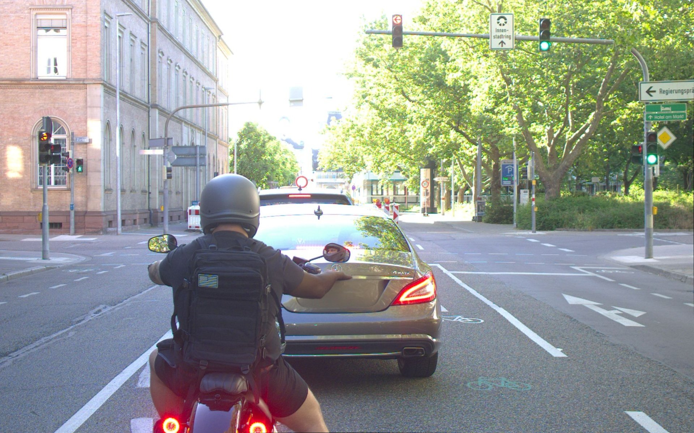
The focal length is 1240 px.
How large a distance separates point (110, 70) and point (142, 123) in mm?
7204

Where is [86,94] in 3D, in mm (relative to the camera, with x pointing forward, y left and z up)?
(48351, 10087, 4567)

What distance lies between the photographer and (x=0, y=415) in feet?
28.8

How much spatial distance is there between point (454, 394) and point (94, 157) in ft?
132

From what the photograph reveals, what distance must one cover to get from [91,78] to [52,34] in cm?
243

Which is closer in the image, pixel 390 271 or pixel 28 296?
pixel 390 271

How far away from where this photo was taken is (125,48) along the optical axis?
51.4 metres

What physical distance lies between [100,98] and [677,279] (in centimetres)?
2938

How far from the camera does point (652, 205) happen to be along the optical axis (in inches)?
2057

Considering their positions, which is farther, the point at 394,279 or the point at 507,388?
the point at 507,388

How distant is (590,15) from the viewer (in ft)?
160

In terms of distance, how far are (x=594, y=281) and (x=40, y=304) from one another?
34.0ft

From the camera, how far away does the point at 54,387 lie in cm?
1007

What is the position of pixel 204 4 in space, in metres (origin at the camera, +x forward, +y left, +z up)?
(75.77, 8.56, 12.64)

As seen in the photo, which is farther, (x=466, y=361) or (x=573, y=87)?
(x=573, y=87)

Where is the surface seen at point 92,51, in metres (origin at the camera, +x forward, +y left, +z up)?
(48.30, 9.82, 6.24)

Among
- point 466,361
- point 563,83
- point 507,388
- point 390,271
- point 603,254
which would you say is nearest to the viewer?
point 390,271

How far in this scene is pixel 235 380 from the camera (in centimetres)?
488

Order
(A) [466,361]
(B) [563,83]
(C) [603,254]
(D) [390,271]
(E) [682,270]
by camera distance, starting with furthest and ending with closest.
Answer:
(B) [563,83], (C) [603,254], (E) [682,270], (A) [466,361], (D) [390,271]

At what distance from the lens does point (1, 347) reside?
1290 cm

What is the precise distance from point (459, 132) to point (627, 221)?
71.1 feet

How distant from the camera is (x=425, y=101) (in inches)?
3016

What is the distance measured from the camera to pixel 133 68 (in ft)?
177
